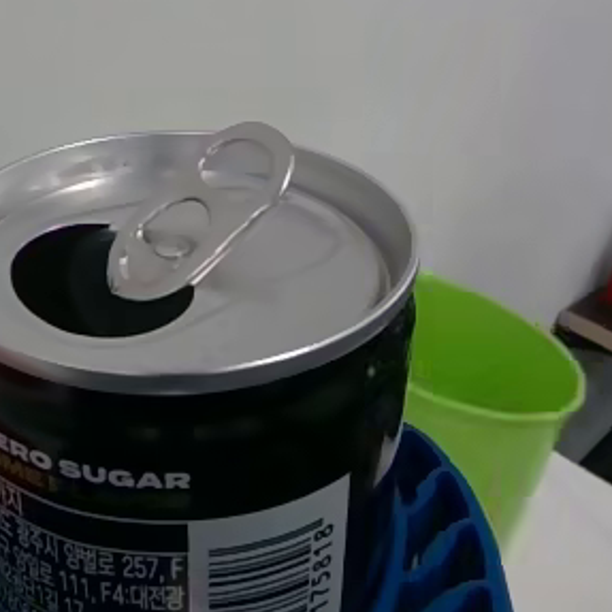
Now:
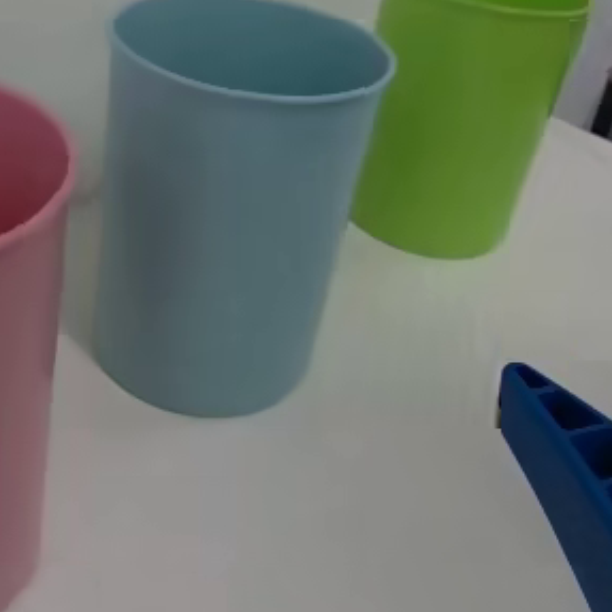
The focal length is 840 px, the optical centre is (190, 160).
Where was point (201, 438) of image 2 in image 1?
out of view
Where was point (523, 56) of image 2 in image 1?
[493, 465]
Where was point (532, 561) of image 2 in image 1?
out of view
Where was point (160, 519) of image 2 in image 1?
out of view
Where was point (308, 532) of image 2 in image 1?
out of view
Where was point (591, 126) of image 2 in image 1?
hidden
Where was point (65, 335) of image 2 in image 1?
out of view
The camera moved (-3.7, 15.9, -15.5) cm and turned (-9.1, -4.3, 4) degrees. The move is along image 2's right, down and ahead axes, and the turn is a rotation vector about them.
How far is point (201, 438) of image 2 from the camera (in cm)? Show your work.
Same point in image 1: out of view, so can't triangulate
Estimated depth ≈ 51.0 cm
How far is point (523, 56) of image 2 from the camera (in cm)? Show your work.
Same point in image 1: (493, 465)
Lens distortion: small
With the camera's turn undone = (493, 465) rotated by (9.1, 4.3, -4) degrees = (568, 305)
Shift in y = 305 − 56 = 249 px
Pixels from centre = 305 − 160 = 145 px
Depth = (focal length × move down − pixels from centre × move ahead) / shift = (840 × 15.9 − 145 × (-15.5)) / 249 = (13356 − (-2247.5)) / 249 = 15603.5 / 249 = 62.7 cm
